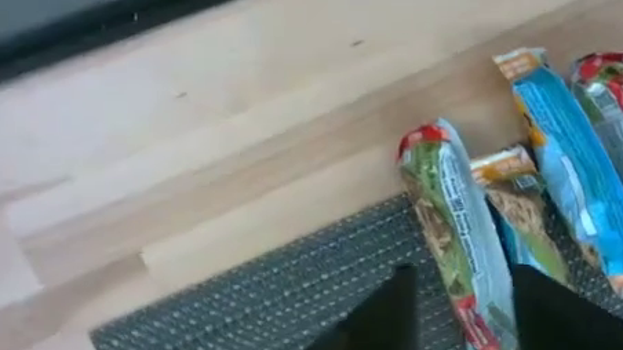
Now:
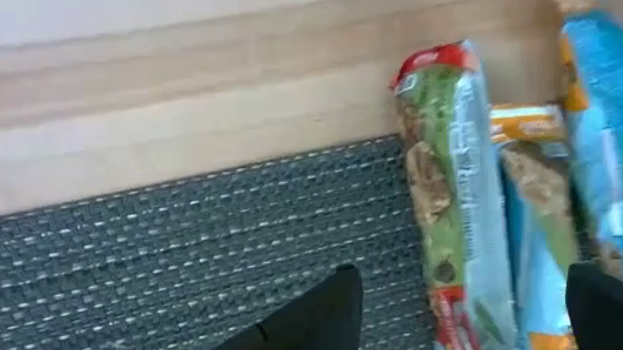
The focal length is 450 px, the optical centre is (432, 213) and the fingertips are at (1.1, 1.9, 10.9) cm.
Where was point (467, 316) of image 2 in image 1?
[480, 318]
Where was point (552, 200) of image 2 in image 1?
[529, 220]
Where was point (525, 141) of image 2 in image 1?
[501, 180]
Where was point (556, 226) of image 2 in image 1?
[536, 239]
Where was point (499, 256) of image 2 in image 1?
[501, 267]
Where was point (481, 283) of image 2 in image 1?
[489, 290]
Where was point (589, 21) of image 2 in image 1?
[528, 83]
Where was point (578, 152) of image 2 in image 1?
[546, 177]
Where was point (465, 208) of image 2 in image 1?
[464, 239]
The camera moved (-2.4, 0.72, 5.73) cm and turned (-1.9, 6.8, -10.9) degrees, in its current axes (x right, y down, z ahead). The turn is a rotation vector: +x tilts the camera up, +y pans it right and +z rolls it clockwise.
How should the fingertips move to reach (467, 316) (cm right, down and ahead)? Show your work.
Match in image 1: (480, 318)
Lens distortion: small
With the camera's turn undone = (480, 318) rotated by (1.9, -6.8, 10.9) degrees = (408, 304)
Shift in x = 408 - 467 = -59 px
Pixels from centre = 408 - 432 = -24 px
Depth = (focal length * move right - pixels from centre * move ahead) / shift = (450 * (-2.4) - (-24) * 5.73) / (-59) = (-1080 - (-137.52)) / (-59) = -942.48 / (-59) = 16.0 cm
Right of the camera = (x - centre x) * depth / focal length = (467 - 432) * 16.0 / 450 = 1.2 cm
Down from the camera = (y - centre y) * depth / focal length = (316 - 213) * 16.0 / 450 = 3.7 cm
From the fingertips = (right, down, depth) - fingertips = (1.2, 3.7, 16.0) - (1.1, 1.9, 10.9) = (0.1, 1.8, 5.1) cm
Would closing now pinch that exact spot? no
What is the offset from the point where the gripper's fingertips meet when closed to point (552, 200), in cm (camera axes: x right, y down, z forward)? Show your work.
Match in image 1: (529, 220)
Lens distortion: small
With the camera's turn undone = (529, 220) rotated by (1.9, -6.8, 10.9) degrees = (473, 218)
Shift in x = 473 - 552 = -79 px
Pixels from centre = 473 - 432 = 41 px
Depth = (focal length * move right - pixels from centre * move ahead) / shift = (450 * (-2.4) - 41 * 5.73) / (-79) = (-1080 - 234.93) / (-79) = -1314.93 / (-79) = 16.6 cm
Right of the camera = (x - centre x) * depth / focal length = (552 - 432) * 16.6 / 450 = 4.4 cm
Down from the camera = (y - centre y) * depth / focal length = (200 - 213) * 16.6 / 450 = -0.5 cm
From the fingertips = (right, down, depth) - fingertips = (4.4, -0.5, 16.6) - (1.1, 1.9, 10.9) = (3.3, -2.4, 5.7) cm
Would closing now pinch that exact spot? no
